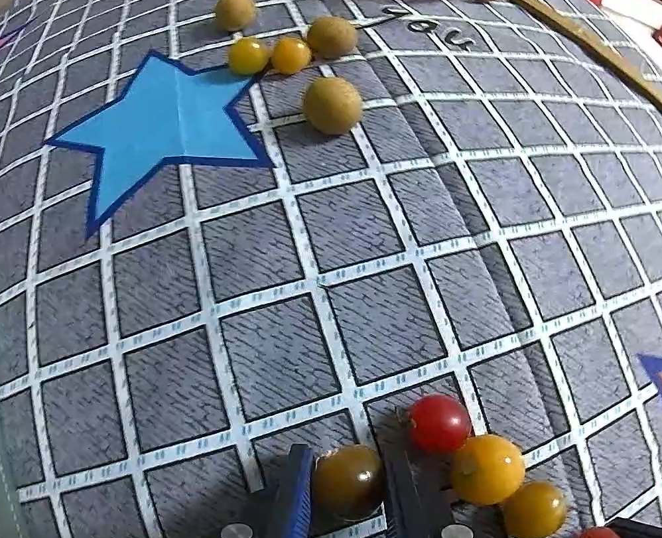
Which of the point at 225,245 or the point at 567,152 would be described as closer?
the point at 225,245

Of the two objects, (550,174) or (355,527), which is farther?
(550,174)

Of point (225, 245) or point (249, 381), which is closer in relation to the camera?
point (249, 381)

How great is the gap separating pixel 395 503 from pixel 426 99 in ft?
0.611

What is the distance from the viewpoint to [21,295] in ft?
0.468

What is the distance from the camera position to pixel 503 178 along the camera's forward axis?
0.581 ft

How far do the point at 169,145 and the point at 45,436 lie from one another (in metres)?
0.137

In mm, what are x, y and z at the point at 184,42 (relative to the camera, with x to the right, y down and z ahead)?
(-92, -148, 221)

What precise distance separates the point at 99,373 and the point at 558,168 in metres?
0.229

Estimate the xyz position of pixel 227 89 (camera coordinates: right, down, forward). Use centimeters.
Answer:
(-5.4, -9.7, 19.7)

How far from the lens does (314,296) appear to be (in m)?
0.147

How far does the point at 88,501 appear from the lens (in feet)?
0.359

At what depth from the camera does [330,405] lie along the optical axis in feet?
0.425

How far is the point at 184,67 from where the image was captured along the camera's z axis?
207mm

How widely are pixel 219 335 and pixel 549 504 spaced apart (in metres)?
0.125

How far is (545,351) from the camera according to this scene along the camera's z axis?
0.461ft

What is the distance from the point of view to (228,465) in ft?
0.393
